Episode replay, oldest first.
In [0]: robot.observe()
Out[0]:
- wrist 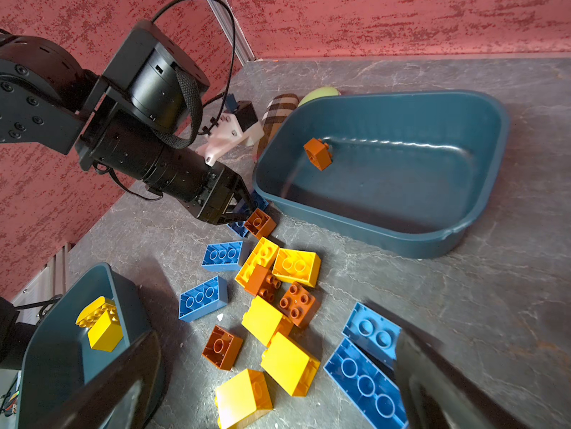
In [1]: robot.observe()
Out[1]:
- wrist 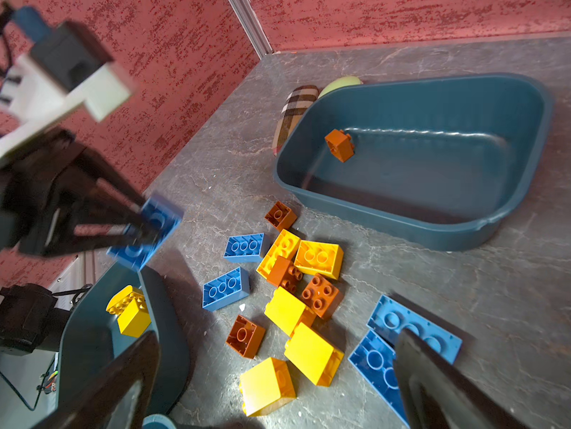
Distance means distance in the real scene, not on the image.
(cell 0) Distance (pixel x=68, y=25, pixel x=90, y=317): 22.4 in.
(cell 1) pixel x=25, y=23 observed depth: 4.9 in.
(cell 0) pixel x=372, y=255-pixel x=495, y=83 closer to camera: Pixel x=372, y=255.
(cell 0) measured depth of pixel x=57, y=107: 6.7 in.
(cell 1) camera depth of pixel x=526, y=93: 8.4 in.
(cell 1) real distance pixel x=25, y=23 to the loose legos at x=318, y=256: 11.0 in.
